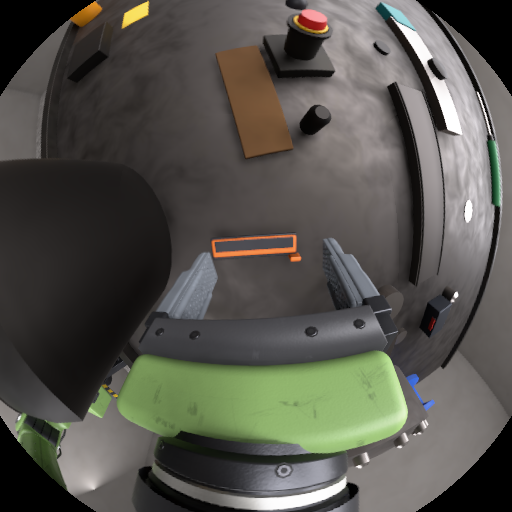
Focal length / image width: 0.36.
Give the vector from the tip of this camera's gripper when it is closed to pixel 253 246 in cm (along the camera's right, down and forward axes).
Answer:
(-1.2, -1.5, 6.5)

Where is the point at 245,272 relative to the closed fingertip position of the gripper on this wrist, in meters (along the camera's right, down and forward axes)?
(-0.023, 0.019, 0.095)

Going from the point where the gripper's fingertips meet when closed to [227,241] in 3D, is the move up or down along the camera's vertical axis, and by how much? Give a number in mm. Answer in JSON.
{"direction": "up", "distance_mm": 21}

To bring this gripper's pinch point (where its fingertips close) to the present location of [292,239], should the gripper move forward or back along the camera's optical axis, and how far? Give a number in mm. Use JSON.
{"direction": "forward", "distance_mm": 63}

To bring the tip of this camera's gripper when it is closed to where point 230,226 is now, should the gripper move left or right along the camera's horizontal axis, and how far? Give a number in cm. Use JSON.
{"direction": "left", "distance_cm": 4.1}

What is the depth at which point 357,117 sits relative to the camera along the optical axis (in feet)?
0.571

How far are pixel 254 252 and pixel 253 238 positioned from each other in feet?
0.058

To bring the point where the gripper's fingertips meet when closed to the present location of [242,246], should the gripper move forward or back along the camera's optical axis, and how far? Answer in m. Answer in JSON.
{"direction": "forward", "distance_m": 0.065}

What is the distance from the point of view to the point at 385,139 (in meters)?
0.183

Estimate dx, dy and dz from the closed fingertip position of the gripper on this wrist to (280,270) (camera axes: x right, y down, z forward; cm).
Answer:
(2.5, 1.7, 9.6)

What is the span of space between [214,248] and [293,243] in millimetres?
97

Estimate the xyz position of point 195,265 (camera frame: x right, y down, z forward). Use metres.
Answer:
(-0.047, 0.007, 0.135)

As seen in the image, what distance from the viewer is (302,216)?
0.224 m

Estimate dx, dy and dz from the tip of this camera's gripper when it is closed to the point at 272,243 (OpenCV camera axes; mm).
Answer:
(11, -18, 64)

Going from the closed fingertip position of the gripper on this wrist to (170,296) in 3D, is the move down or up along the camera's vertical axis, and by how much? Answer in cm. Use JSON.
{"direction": "down", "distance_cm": 2.2}

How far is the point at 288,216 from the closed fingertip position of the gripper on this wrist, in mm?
94

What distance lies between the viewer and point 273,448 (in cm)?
2.4

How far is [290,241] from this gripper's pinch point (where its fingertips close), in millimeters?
75

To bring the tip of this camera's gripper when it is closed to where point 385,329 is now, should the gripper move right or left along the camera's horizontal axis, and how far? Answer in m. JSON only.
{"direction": "right", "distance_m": 0.044}

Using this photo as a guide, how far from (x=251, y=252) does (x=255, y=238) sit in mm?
18
